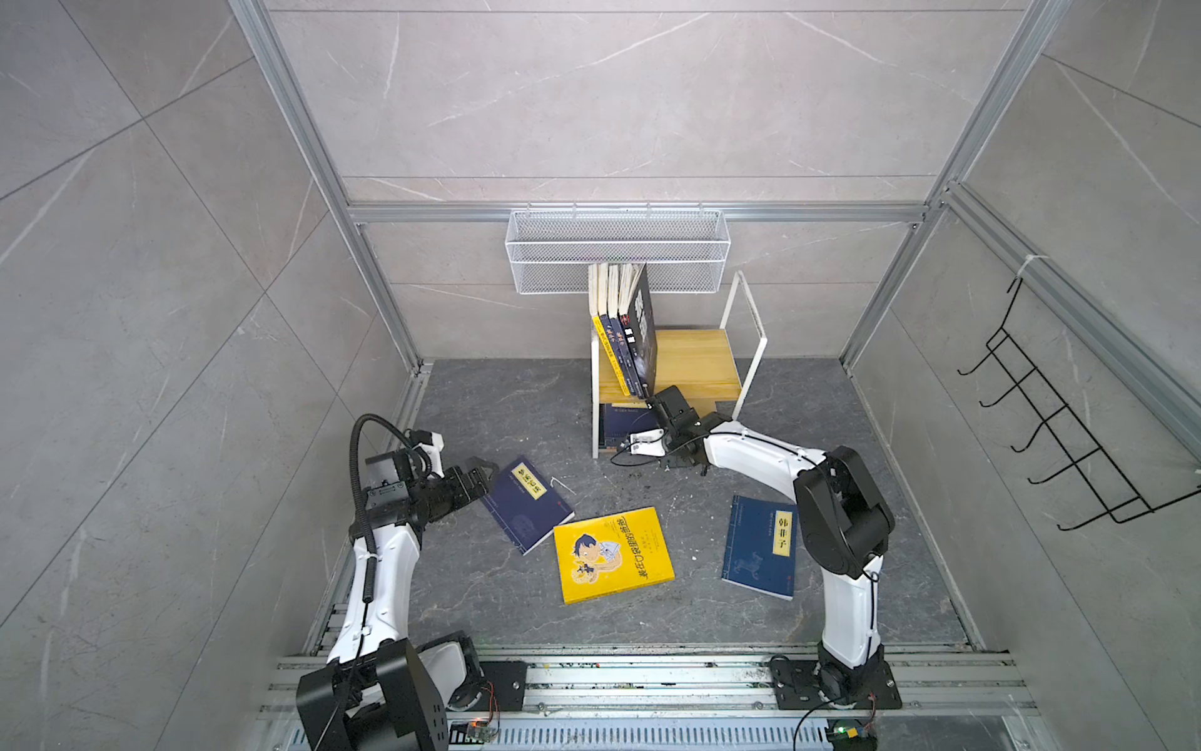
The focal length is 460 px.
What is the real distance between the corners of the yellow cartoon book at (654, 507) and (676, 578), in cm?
14.2
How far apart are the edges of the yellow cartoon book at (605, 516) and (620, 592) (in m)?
0.145
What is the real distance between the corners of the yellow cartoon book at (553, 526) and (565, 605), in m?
0.148
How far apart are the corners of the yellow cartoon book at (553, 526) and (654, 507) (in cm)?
20.7
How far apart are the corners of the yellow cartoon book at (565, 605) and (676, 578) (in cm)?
21.1
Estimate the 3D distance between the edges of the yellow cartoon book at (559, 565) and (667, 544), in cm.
21.4
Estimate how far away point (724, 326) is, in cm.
101.0
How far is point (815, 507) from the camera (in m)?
0.519
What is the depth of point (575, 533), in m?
0.900
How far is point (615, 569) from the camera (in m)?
0.864
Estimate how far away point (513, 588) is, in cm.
85.4
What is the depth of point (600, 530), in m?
0.909
